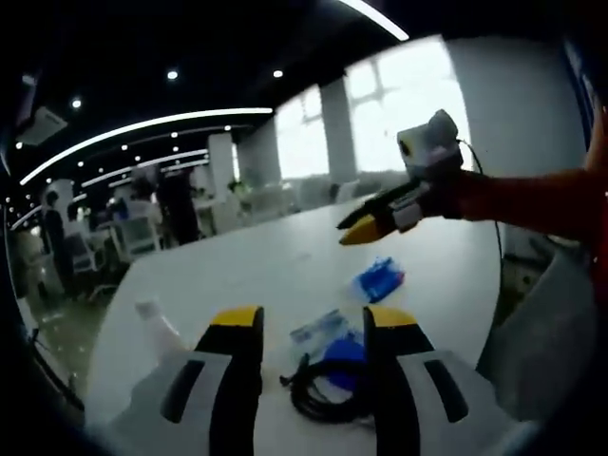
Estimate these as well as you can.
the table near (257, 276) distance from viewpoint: 56.1 cm
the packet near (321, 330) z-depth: 31.2 cm
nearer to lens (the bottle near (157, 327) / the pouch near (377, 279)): the bottle
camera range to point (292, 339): 30.7 cm
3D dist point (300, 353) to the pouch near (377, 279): 25.7 cm
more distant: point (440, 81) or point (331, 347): point (440, 81)
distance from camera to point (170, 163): 475.8 cm
